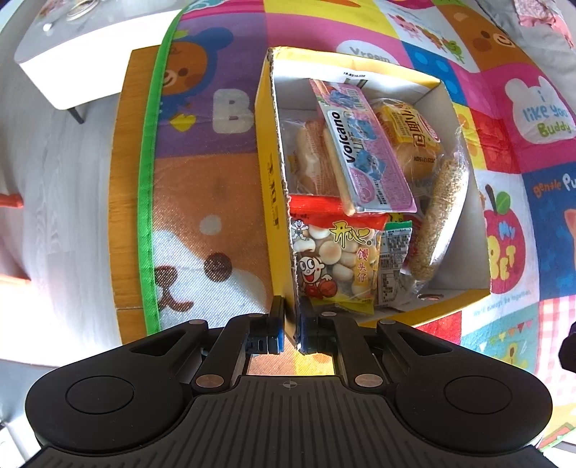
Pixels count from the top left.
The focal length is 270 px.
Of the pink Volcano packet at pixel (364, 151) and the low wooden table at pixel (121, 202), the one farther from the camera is the low wooden table.
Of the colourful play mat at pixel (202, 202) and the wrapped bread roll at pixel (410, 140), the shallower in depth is the wrapped bread roll.
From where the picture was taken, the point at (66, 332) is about 53.9 cm away.
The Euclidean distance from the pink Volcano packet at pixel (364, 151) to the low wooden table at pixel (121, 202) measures 18.4 cm.
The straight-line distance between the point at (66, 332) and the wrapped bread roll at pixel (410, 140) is 88.5 cm.
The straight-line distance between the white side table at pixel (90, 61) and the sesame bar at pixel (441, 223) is 69.3 cm.
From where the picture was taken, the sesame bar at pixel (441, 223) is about 16.3 cm away.
